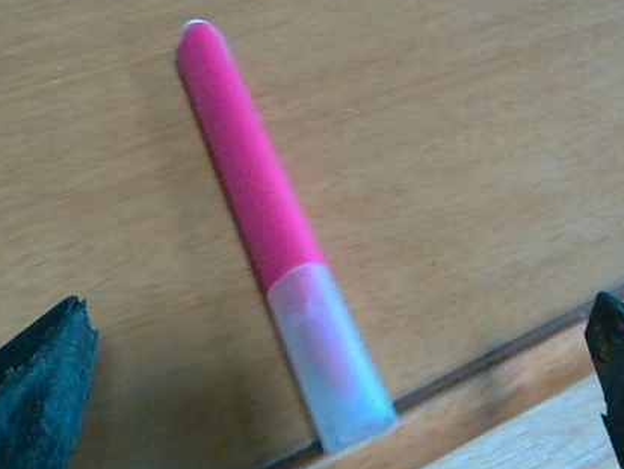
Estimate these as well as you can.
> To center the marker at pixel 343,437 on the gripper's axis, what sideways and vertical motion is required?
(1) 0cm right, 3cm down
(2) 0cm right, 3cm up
(1)
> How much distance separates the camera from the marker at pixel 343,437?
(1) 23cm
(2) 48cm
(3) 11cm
(3)
